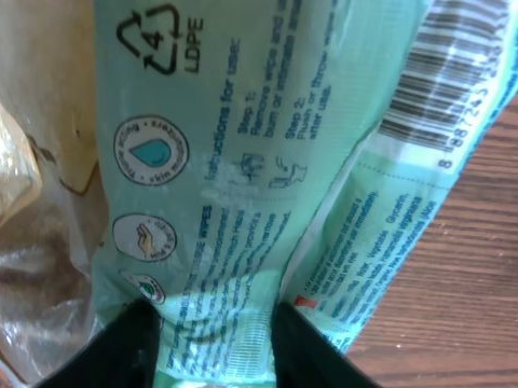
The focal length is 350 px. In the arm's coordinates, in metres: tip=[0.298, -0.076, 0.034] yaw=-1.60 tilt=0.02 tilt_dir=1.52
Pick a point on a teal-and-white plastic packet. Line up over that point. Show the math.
Teal-and-white plastic packet: pixel (278, 181)
Spot straight below the gripper: (207, 318)
Offset right in the image ≈ 0.015 m
Offset up in the image ≈ 0.042 m
Image right, in the arm's axes = (cos(yaw), sin(yaw)) = (cos(-1.60), sin(-1.60)) = (-0.029, -1.000)
Image up, in the arm's axes = (-sin(yaw), cos(yaw)) = (1.000, -0.029)
Move = offset right * image right + offset up * image up = 0.015 * (-0.029, -1.000) + 0.042 * (1.000, -0.029) = (0.042, -0.016) m
Target = tip + move = (0.298, -0.076) + (0.042, -0.016) = (0.340, -0.092) m
Distance to move = sqrt(0.042^2 + (-0.016)^2) = 0.045 m
Lined up to begin with (within 0.02 m)? 0.045 >= 0.02, so no
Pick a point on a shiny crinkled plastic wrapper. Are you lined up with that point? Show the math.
Shiny crinkled plastic wrapper: pixel (0, 322)
Spot straight below the gripper: (207, 318)
Offset right in the image ≈ -0.071 m
Offset up in the image ≈ -0.021 m
Image right, in the arm's axes = (cos(yaw), sin(yaw)) = (cos(-1.60), sin(-1.60)) = (-0.029, -1.000)
Image up, in the arm's axes = (-sin(yaw), cos(yaw)) = (1.000, -0.029)
Move = offset right * image right + offset up * image up = -0.071 * (-0.029, -1.000) + (-0.021) * (1.000, -0.029) = (-0.019, 0.072) m
Target = tip + move = (0.298, -0.076) + (-0.019, 0.072) = (0.279, -0.004) m
Distance to move = sqrt((-0.019)^2 + 0.072^2) = 0.074 m
Lined up (within 0.02 m)? 0.074 >= 0.02, so no
